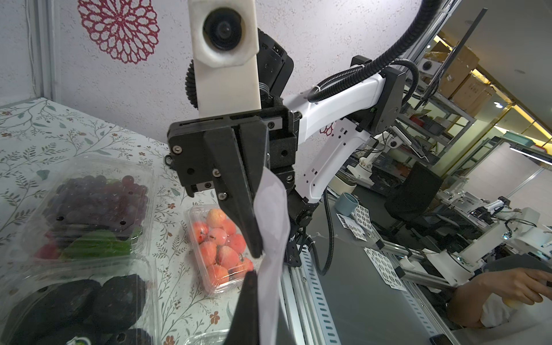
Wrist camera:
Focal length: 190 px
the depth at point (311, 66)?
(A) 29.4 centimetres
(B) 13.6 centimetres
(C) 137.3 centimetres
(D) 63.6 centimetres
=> D
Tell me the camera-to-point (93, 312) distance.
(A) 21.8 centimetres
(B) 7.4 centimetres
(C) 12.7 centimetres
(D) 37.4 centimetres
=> A
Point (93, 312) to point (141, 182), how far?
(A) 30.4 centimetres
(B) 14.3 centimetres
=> A
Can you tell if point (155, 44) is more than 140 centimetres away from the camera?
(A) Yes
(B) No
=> B
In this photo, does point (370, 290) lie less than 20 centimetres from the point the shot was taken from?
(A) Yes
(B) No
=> B
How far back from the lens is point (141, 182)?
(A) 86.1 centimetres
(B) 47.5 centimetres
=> B
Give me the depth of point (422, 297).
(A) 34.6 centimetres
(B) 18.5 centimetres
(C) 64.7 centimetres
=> C
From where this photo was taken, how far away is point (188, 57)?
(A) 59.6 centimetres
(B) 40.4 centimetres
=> A
